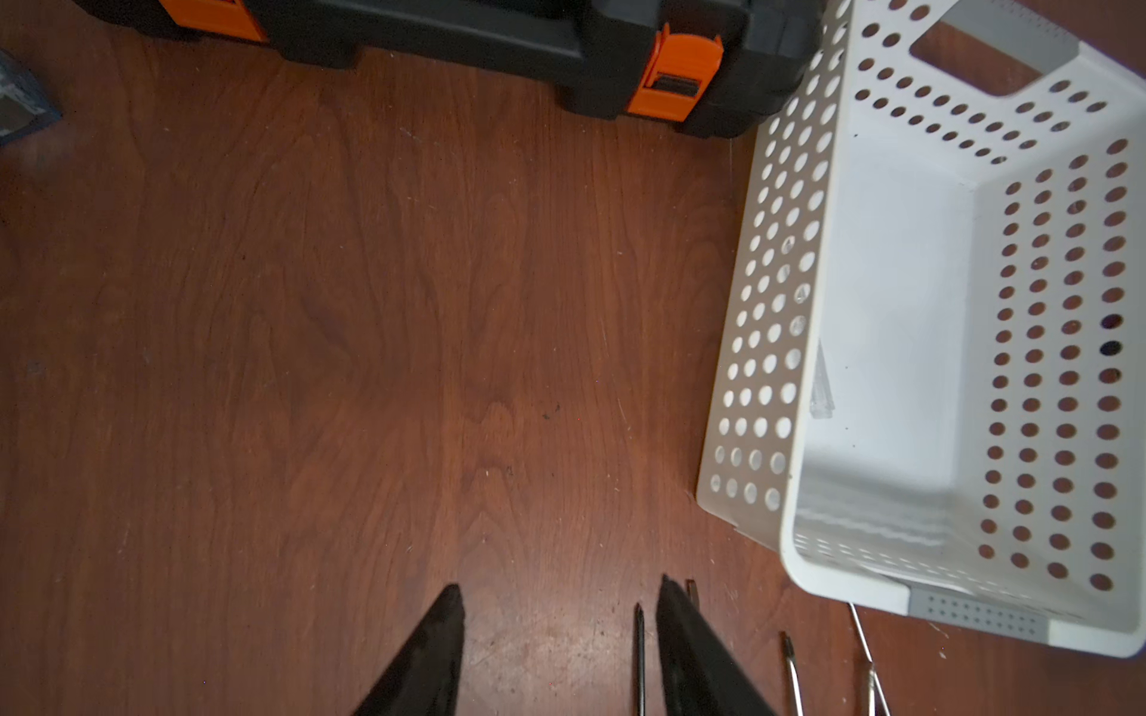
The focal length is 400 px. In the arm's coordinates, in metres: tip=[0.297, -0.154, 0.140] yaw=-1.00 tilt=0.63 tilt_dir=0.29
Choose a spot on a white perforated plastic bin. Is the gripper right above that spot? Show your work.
White perforated plastic bin: pixel (937, 284)
Where the gripper would land: (515, 498)
Gap right in the picture ≈ 0.303 m
Gap up in the picture ≈ 0.130 m
Picture right, in the arm's axes = (cos(yaw), sin(yaw)) = (cos(-1.00), sin(-1.00)) = (0.540, -0.841)
Picture up, in the arm's axes = (-sin(yaw), cos(yaw)) = (0.841, 0.540)
Move = gap right × picture right + gap up × picture up = 0.303 × (0.540, -0.841) + 0.130 × (0.841, 0.540) = (0.273, -0.185) m
New position = tip + move = (0.297, -0.154) + (0.273, -0.185) = (0.570, -0.339) m
Length of the move = √(0.273² + (-0.185)²) = 0.330 m
Lined up (within 0.02 m)? 0.330 ≥ 0.02, so no
